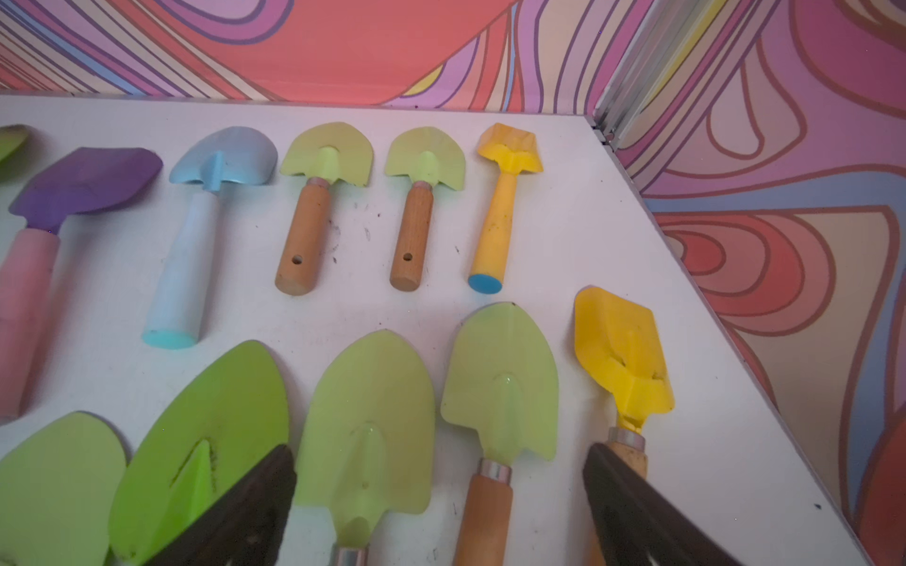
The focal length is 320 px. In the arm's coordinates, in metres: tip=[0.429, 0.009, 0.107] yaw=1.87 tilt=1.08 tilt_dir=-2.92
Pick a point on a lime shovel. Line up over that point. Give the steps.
Lime shovel: pixel (366, 449)
Where the gripper would land: (412, 486)
Gap right in the image: about -0.026 m
Gap up in the image: about 0.015 m
Image right, in the arm's axes = (cos(yaw), sin(yaw)) = (cos(1.87), sin(1.87)) = (-0.295, 0.956)
Image up, in the arm's axes = (-sin(yaw), cos(yaw)) = (-0.956, -0.295)
Move = gap right * image right + gap up * image up = -0.026 * (-0.295, 0.956) + 0.015 * (-0.956, -0.295) = (-0.007, -0.029) m
New position = tip + move = (0.429, 0.009) + (-0.007, -0.029) = (0.422, -0.020) m
Length of the move = sqrt((-0.007)^2 + (-0.029)^2) = 0.030 m
Lined up to begin with (within 0.02 m)? 0.030 >= 0.02, so no
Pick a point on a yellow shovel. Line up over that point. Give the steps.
Yellow shovel: pixel (507, 146)
Where the gripper would land: (412, 486)
Gap right in the image: about 0.071 m
Gap up in the image: about 0.252 m
Image right, in the arm's axes = (cos(yaw), sin(yaw)) = (cos(1.87), sin(1.87)) = (-0.295, 0.956)
Image up, in the arm's axes = (-sin(yaw), cos(yaw)) = (-0.956, -0.295)
Move = gap right * image right + gap up * image up = 0.071 * (-0.295, 0.956) + 0.252 * (-0.956, -0.295) = (-0.262, -0.006) m
New position = tip + move = (0.429, 0.009) + (-0.262, -0.006) = (0.167, 0.003) m
Length of the move = sqrt((-0.262)^2 + (-0.006)^2) = 0.262 m
Lined up to begin with (within 0.02 m)? 0.262 >= 0.02, so no
